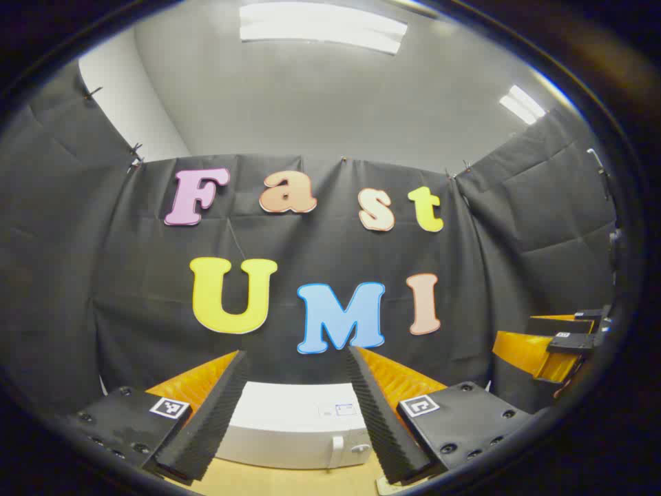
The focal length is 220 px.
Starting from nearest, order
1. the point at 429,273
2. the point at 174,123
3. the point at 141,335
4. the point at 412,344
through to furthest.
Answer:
the point at 141,335 < the point at 412,344 < the point at 429,273 < the point at 174,123

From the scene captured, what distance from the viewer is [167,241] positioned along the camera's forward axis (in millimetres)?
731

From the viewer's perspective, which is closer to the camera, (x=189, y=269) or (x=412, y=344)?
(x=189, y=269)

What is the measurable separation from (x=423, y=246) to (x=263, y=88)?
2.075 meters

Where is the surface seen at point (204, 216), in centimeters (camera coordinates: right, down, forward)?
(-54.2, -16.0, 83.3)

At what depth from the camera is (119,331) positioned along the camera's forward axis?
501mm

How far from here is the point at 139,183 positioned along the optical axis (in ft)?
2.519

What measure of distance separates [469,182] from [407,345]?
3.835 ft

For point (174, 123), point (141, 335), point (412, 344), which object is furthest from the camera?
point (174, 123)

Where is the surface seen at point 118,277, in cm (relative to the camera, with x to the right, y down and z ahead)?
(-86.1, 13.7, 57.8)

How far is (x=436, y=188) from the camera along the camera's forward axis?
47.87 inches

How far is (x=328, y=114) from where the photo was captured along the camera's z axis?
6.238 ft

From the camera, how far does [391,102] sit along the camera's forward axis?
165.2 cm

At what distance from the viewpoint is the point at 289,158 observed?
1074mm

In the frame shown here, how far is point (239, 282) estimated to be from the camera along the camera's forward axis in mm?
769

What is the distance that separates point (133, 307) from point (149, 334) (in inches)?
5.59

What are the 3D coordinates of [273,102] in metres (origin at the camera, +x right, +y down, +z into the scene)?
(-0.494, -1.672, 1.712)

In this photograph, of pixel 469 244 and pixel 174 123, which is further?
pixel 174 123

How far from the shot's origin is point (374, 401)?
0.250 feet

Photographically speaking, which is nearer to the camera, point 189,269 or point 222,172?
point 189,269

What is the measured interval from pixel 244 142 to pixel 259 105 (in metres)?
0.653

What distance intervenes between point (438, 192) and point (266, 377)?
1.410 metres

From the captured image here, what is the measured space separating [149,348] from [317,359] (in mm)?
671
